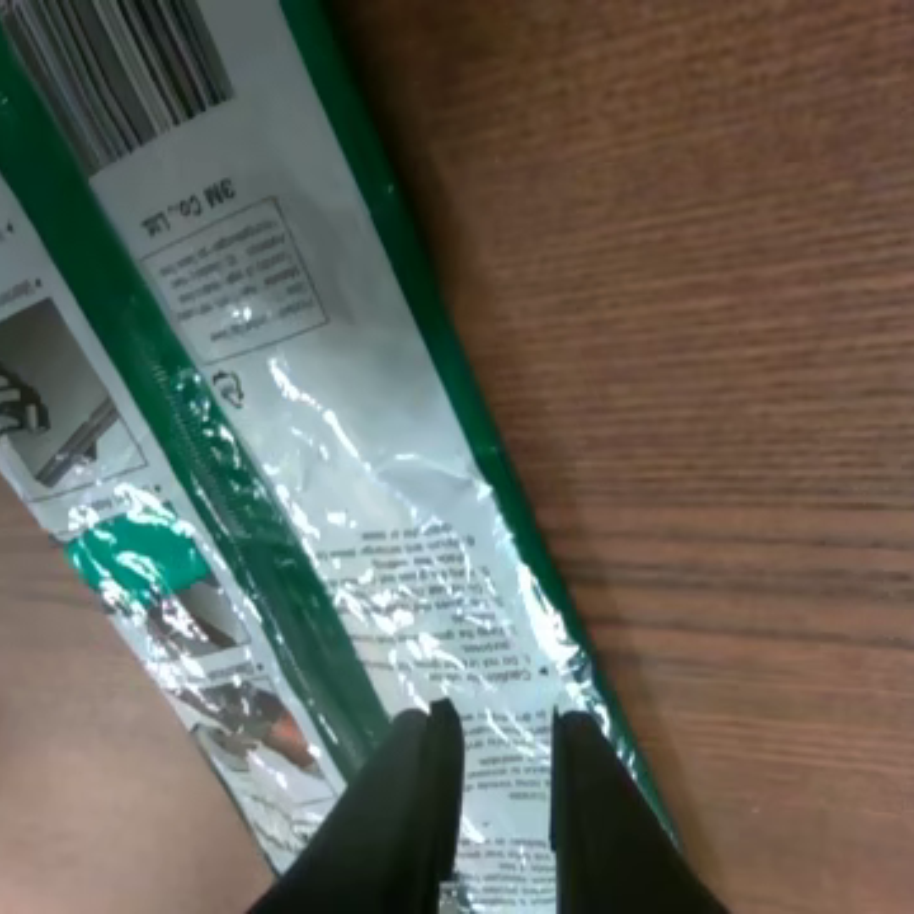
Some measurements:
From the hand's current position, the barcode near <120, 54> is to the left.
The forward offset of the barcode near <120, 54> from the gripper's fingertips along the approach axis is 7 cm.
